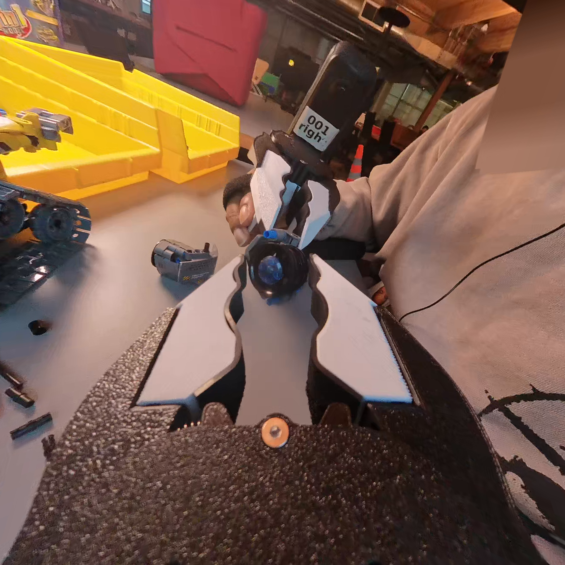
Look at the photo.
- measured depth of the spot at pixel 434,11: 458 cm
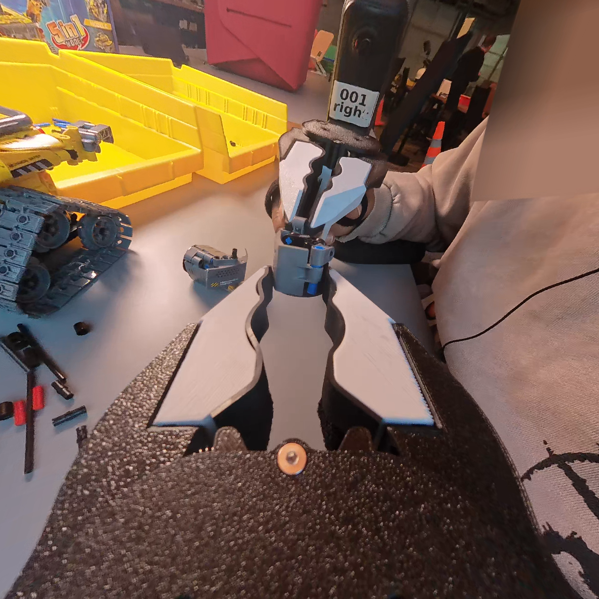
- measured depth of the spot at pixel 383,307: 31 cm
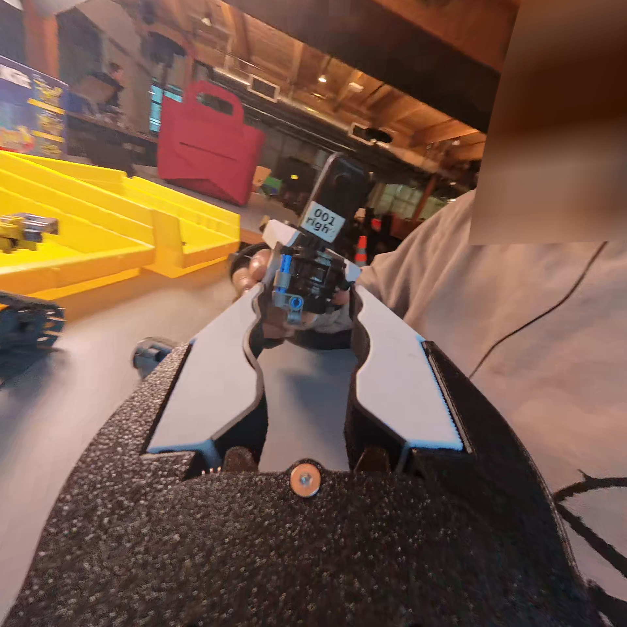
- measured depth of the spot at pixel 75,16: 289 cm
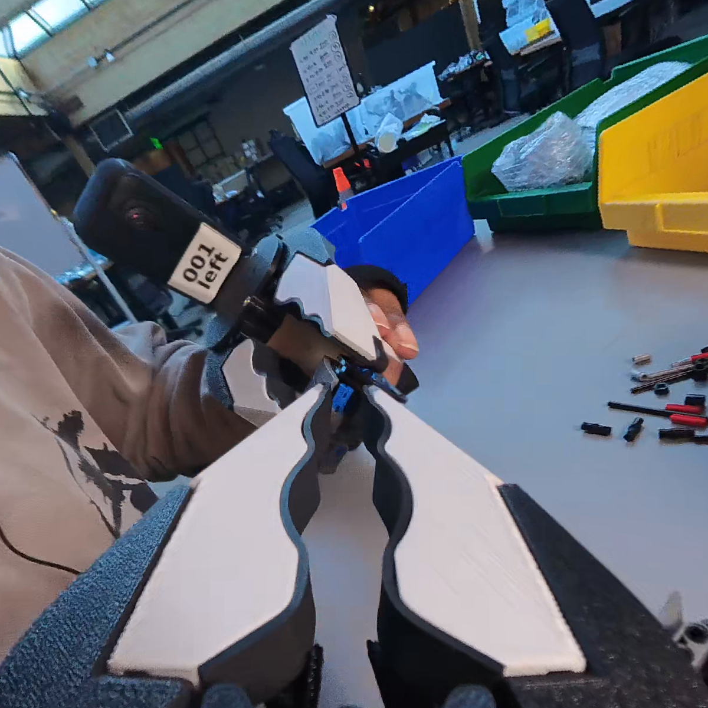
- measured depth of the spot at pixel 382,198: 77 cm
